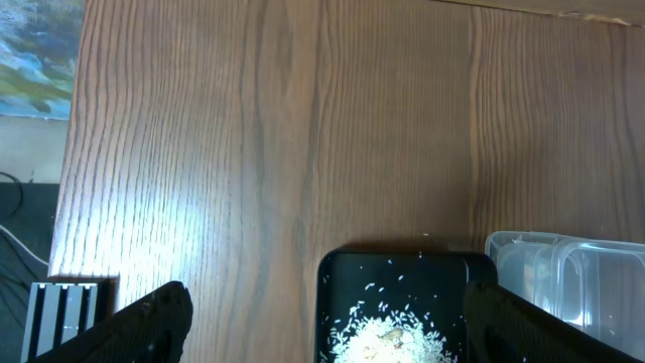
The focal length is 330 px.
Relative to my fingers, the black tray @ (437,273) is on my right.
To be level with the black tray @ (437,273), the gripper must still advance 21.6 cm.
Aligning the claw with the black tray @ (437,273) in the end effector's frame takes 12.8 cm right and 18.3 cm down.
